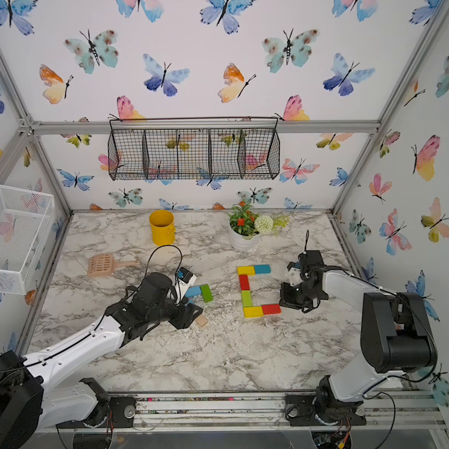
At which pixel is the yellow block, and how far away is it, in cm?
(249, 312), 93.1 cm
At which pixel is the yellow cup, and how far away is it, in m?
(162, 223), 1.043 m
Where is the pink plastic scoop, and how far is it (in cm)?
(100, 265), 103.7 cm
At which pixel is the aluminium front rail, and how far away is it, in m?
(400, 410), 0.768 m
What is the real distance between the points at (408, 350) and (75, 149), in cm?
109.0
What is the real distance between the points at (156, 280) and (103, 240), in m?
0.573
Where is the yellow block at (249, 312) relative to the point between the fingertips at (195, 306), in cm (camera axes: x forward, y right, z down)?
12.0, 18.2, 5.0
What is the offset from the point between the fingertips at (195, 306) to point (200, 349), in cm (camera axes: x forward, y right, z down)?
5.5, 1.7, 14.5
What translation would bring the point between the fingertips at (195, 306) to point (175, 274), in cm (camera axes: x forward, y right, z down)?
-11.0, -5.3, -10.6
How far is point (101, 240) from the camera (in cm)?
113.8
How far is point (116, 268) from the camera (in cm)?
105.1
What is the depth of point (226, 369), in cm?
82.9
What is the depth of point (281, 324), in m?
0.915
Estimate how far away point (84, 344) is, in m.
0.507
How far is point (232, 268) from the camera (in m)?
1.047
